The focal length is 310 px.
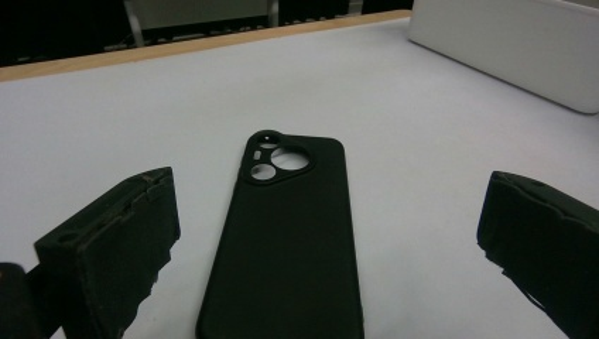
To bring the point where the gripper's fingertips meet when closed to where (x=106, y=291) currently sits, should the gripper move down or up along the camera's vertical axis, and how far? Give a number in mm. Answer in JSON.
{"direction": "down", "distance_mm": 23}

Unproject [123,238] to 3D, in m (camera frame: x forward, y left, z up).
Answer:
(0.066, 0.038, -0.015)

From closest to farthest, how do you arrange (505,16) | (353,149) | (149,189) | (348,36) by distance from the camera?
1. (149,189)
2. (353,149)
3. (505,16)
4. (348,36)

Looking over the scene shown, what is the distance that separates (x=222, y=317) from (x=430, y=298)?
0.108 meters

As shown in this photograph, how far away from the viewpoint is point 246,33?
1.692ft

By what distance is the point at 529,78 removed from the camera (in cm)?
35.2

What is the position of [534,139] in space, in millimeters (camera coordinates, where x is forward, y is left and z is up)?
(286, -221, 29)

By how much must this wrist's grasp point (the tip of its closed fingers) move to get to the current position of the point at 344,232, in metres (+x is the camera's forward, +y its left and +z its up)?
(0.071, -0.017, -0.035)

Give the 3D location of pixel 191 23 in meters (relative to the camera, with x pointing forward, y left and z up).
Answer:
(1.622, 0.575, 0.780)

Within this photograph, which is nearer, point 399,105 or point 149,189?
point 149,189

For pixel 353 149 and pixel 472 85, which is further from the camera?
pixel 472 85

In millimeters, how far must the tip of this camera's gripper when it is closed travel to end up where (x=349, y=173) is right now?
128

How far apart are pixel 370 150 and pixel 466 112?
134 mm

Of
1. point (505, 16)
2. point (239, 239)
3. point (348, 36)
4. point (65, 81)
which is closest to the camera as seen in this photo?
point (239, 239)

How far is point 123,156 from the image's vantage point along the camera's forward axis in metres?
0.235

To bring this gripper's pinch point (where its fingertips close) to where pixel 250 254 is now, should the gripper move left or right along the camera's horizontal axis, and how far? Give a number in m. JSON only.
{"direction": "left", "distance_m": 0.036}

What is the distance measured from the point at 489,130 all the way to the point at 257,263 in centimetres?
25.7

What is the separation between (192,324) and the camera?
14.7 cm

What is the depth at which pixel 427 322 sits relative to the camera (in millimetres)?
154

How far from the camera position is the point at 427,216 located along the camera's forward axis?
207 millimetres

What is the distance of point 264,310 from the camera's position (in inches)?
5.70

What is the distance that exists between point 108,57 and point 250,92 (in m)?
0.233

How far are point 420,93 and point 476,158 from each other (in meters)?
0.114

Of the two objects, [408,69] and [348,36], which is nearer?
[408,69]

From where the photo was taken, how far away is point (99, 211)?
6.5cm

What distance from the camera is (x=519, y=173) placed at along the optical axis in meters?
0.249

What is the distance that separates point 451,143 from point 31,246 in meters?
0.311
